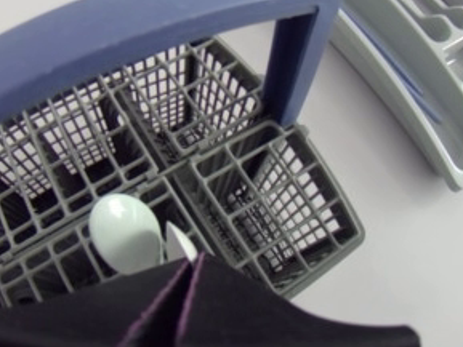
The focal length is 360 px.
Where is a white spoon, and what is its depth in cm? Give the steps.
Pixel: (125, 232)
Opposite edges: (96, 248), (156, 218)
Apparent span = √((156 − 96)² + (248 − 218)²) = 67 px
Physical span ≈ 2.2 cm
Distance = focal length × physical span / apparent span = 360 × 2.2 / 67 = 11.8 cm
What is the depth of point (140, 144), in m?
0.16
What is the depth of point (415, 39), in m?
0.32
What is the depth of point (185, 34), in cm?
7.1
